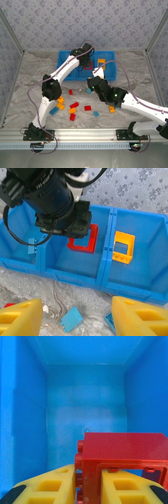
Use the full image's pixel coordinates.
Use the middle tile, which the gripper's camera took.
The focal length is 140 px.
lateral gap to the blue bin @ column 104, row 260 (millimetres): right 63
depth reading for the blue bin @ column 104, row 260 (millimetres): 297
